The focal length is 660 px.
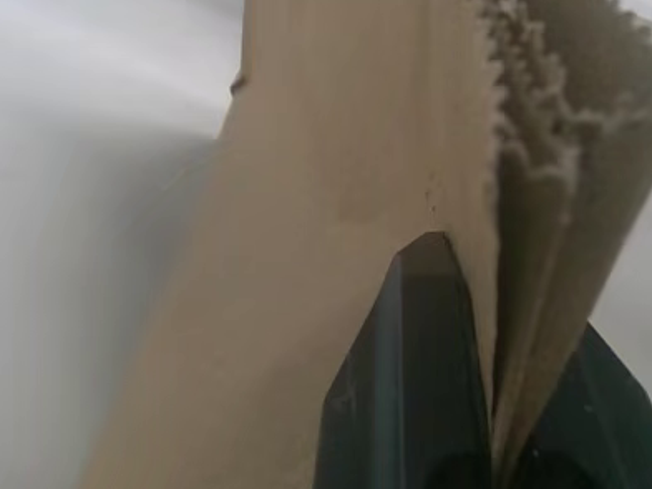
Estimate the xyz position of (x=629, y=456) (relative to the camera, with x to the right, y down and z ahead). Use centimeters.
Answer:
(2.8, 1.9, 5.7)

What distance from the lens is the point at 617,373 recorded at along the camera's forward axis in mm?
63

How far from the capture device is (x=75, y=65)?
0.954 ft

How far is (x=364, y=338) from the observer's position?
7.0 centimetres

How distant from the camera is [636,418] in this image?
60mm

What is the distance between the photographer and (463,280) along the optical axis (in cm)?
7.2

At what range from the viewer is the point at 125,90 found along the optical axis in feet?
0.924

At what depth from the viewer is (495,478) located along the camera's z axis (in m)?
0.062

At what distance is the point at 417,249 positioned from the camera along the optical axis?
0.262 ft

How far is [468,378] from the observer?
0.062m
